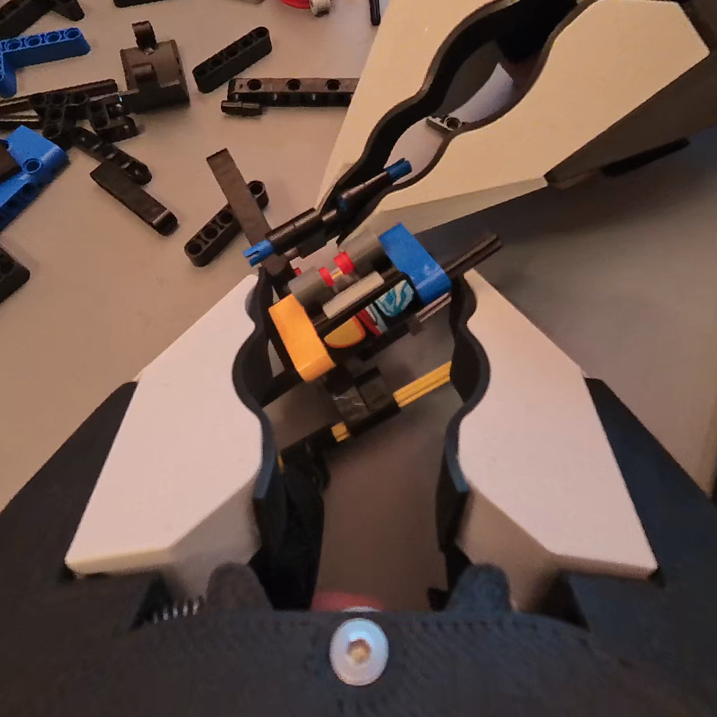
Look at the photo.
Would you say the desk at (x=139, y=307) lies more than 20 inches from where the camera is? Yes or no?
No
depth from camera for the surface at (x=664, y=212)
Estimated at 7.1 inches.
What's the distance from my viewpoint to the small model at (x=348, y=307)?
4.4 inches or so.
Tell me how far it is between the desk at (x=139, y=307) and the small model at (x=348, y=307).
I get 3.7 inches.
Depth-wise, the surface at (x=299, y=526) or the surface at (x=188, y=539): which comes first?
It looks like the surface at (x=188, y=539) is nearer.
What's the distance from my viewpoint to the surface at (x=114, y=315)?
Estimated at 6.6 inches.
